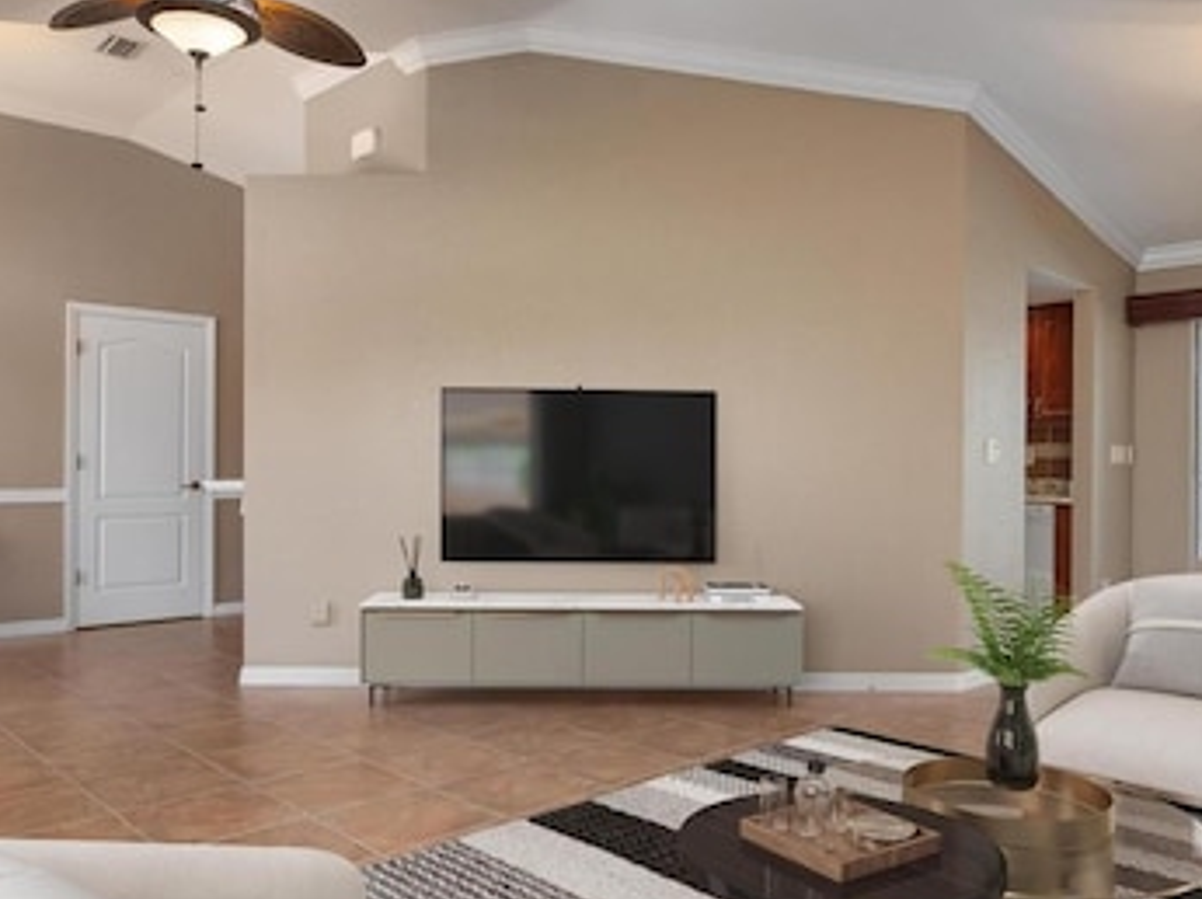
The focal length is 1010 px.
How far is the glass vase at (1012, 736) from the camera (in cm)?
229.9
